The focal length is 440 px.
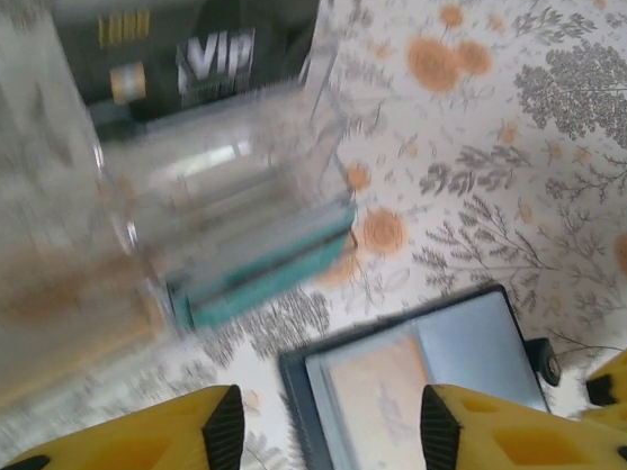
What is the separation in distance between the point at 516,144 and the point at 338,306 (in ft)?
0.642

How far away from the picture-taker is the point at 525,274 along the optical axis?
300mm

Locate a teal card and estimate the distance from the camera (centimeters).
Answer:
(262, 273), 20.1 centimeters

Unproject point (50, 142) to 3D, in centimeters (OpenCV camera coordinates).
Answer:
(-13.4, -4.7, 22.6)

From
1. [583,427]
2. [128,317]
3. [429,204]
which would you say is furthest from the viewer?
[429,204]

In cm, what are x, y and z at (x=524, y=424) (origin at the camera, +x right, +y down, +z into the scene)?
(3.4, 3.1, 6.9)

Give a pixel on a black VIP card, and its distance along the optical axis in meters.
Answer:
[196, 53], 0.154 meters

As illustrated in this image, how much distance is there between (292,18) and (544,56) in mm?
299

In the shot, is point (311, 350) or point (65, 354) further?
point (311, 350)

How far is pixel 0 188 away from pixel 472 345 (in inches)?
10.45

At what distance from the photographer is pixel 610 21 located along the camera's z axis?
0.417 m

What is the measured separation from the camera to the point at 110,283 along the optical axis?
0.709 feet

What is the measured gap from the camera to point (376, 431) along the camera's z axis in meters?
0.228

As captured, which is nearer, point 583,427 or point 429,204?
point 583,427

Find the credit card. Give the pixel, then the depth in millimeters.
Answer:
(377, 401), 232 millimeters

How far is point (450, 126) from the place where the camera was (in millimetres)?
315

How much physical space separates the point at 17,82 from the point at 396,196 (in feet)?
0.722

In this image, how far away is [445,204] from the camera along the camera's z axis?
29.4cm

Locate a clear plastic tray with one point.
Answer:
(220, 188)

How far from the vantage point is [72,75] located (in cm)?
13.6

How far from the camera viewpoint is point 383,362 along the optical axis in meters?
0.240
